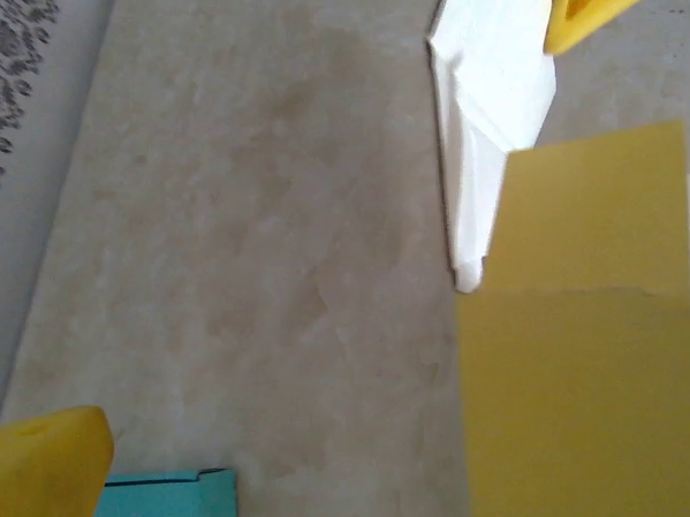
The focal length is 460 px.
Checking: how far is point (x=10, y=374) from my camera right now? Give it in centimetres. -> 35.2
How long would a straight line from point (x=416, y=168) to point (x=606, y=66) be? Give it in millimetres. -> 128
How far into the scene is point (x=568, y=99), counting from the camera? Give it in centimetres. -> 28.0
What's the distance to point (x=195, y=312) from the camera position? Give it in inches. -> 12.3
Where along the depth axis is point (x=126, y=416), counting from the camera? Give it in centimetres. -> 30.1
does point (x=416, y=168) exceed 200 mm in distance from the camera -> Yes
